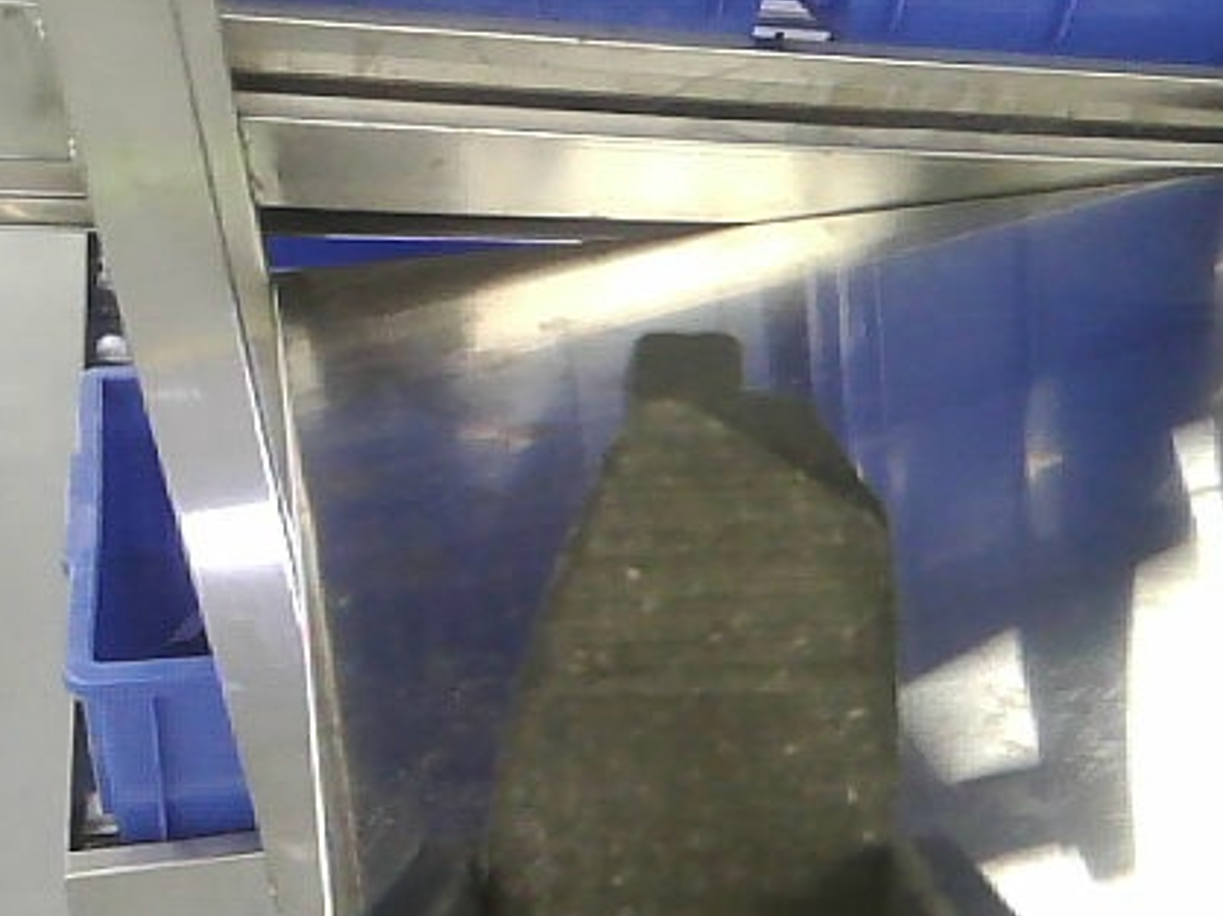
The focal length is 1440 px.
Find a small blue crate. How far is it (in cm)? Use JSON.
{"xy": [141, 668], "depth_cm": 77.7}
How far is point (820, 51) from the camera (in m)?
0.704
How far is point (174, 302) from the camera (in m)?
0.623
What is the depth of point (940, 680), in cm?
45.2
